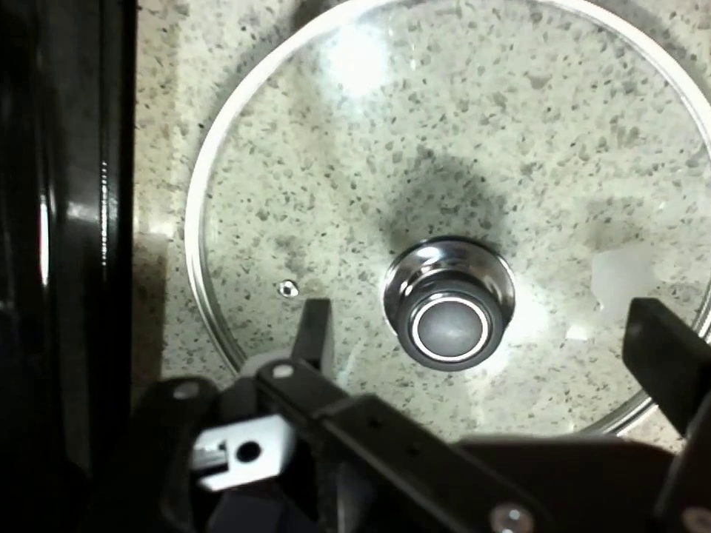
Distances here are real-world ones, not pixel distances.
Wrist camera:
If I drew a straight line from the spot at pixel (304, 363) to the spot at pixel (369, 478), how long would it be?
Roughly 3.9 centimetres

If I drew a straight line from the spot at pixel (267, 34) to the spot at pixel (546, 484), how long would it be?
Roughly 21.8 centimetres

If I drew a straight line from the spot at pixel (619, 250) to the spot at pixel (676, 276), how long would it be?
Roughly 3.2 centimetres

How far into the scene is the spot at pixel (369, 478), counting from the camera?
Roughly 8.4 centimetres

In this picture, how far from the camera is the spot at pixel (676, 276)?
Roughly 25.9 centimetres

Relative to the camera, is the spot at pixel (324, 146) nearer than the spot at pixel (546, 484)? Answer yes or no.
No

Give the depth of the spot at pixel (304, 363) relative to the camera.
Roughly 11.9 centimetres

